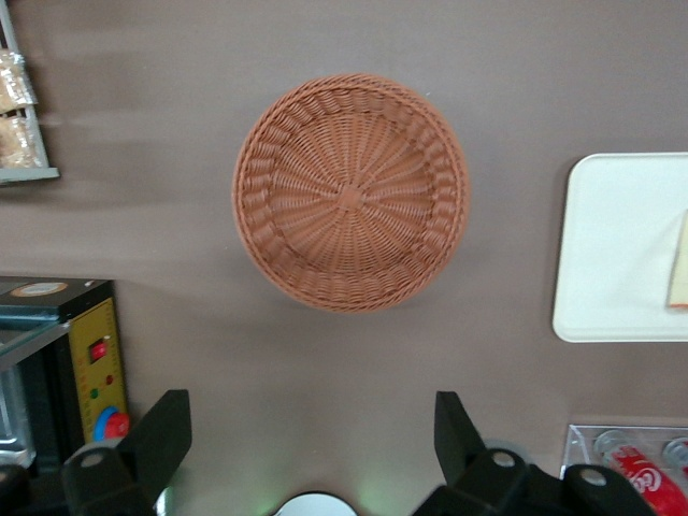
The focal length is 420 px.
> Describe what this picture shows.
A round wicker basket sits on a grey-brown surface, with a white tray, red cans in a clear holder, a black and yellow machine and some wrapped items around the edges, and black gripper fingers at the bottom.
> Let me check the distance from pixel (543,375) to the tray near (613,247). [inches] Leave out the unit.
8.3
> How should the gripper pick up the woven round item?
Grip it gently by its rim so the weave isn't crushed.
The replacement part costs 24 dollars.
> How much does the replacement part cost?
The replacement part costs 24 dollars.
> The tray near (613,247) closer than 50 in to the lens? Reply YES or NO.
YES
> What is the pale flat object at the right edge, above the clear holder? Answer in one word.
Tray
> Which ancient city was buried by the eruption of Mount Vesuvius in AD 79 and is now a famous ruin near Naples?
Pompeii
